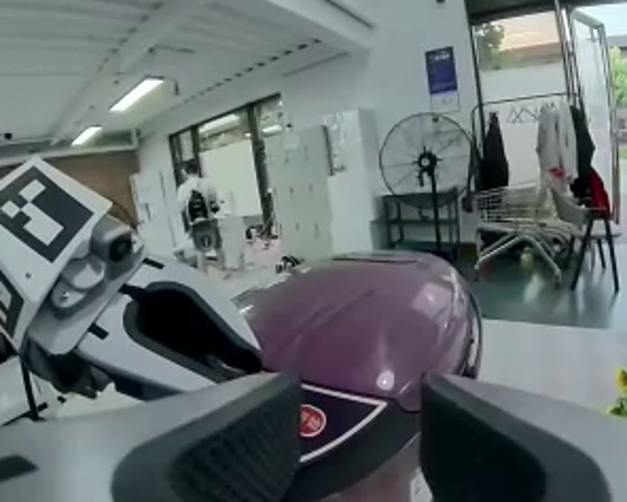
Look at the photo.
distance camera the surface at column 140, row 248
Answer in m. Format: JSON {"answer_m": 0.23}
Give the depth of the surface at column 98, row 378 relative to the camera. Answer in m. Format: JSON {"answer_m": 0.21}
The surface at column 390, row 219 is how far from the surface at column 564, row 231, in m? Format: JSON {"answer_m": 1.77}
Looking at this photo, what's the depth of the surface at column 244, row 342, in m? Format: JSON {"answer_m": 0.22}
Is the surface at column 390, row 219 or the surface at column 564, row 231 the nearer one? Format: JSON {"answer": "surface at column 564, row 231"}
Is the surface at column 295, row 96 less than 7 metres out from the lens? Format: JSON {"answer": true}
